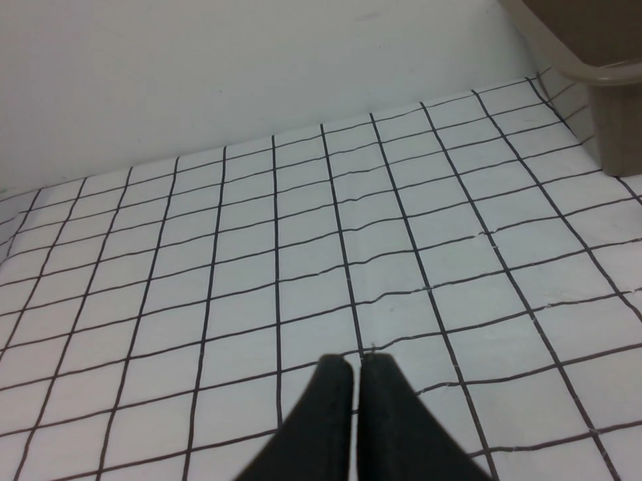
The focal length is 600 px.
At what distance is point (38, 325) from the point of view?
0.438m

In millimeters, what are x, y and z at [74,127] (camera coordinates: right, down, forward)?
(-236, -109, 593)

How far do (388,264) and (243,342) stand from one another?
0.107 meters

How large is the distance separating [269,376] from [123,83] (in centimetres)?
35.1

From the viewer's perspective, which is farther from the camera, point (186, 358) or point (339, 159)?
point (339, 159)

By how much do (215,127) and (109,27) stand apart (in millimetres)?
125

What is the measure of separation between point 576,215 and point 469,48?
0.231 metres

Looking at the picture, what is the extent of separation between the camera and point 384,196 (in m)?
0.467

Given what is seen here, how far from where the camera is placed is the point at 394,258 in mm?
404

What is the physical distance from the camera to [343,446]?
83 mm

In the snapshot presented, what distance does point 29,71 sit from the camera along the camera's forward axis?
0.560 metres

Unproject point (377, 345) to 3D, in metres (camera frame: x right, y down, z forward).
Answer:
(0.032, 0.060, 0.344)

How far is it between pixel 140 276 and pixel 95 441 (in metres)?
0.146

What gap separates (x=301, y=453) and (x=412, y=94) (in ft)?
1.758

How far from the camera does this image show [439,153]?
1.631 feet

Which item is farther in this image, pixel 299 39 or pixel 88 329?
pixel 299 39

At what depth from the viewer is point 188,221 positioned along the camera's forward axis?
50.6cm

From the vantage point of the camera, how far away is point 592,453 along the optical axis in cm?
26.2

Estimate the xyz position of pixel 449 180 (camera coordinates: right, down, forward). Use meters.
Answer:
(0.099, -0.046, 0.462)

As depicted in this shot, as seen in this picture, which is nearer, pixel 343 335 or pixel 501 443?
pixel 501 443

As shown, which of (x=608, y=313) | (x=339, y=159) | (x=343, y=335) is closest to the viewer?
(x=608, y=313)

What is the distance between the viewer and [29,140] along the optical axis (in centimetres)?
60.0

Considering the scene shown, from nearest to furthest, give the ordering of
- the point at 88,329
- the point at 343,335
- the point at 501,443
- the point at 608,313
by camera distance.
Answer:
the point at 501,443 < the point at 608,313 < the point at 343,335 < the point at 88,329
